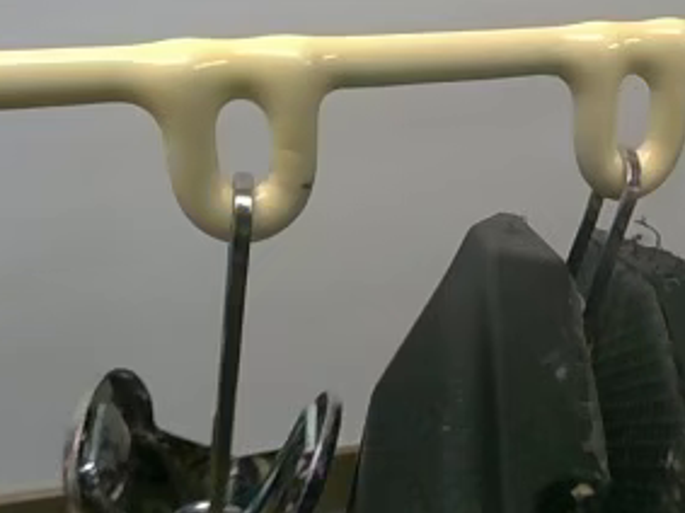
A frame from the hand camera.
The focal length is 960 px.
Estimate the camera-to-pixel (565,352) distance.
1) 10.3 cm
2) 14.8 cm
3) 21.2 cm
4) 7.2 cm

4) 7.2 cm

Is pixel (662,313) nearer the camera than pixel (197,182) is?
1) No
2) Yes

2) Yes

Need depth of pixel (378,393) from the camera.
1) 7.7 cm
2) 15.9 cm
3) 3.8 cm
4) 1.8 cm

1) 7.7 cm

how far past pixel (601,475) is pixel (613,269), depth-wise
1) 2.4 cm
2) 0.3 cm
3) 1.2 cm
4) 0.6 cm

1) 2.4 cm

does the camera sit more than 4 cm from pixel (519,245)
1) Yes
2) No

1) Yes

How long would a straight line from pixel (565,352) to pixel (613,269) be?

1.8 cm

